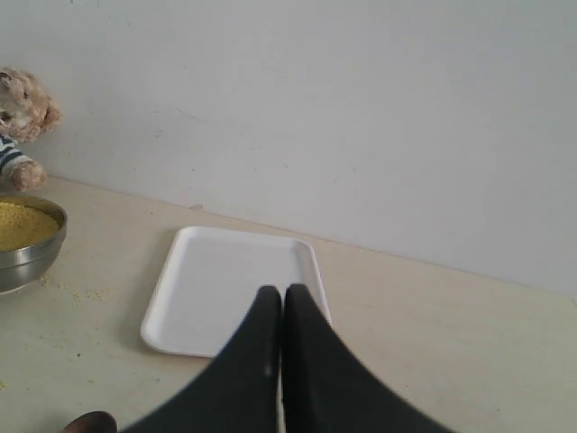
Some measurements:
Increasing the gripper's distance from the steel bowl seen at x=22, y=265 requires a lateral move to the right.
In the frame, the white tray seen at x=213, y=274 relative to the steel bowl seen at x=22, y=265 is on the right.
